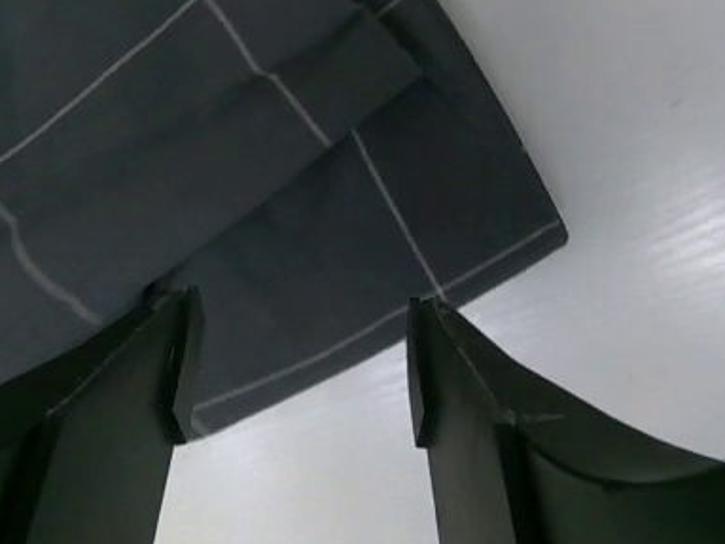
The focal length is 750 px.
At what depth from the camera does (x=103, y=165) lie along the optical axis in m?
0.237

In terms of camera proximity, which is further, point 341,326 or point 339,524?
point 339,524

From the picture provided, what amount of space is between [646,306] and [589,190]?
48 millimetres

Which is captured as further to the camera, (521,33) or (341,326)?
(341,326)

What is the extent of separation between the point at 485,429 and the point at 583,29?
0.604 ft

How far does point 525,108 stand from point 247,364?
0.129m

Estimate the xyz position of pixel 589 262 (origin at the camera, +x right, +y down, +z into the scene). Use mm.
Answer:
(79, -4, 263)

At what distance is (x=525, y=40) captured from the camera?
0.236 meters

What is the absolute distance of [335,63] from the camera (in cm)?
22.0

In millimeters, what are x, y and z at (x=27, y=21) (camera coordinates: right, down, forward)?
(-109, -81, 232)

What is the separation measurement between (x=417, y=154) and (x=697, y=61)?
94 mm

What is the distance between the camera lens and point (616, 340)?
0.274 meters

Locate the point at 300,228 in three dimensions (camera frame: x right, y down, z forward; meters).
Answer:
(-0.022, -0.015, 0.260)

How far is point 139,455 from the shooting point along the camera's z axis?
0.379 feet

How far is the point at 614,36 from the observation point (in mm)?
236

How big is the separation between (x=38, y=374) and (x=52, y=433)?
22 mm

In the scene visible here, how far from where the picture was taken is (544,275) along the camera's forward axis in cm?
26.5

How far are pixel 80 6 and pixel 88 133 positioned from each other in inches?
1.57

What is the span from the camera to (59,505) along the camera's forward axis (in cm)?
8.3

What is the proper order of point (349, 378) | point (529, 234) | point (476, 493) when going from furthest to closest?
1. point (349, 378)
2. point (529, 234)
3. point (476, 493)

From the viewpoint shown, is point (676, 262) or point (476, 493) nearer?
point (476, 493)

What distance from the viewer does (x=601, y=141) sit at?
0.813 feet

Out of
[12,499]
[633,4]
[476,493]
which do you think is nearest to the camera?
[12,499]
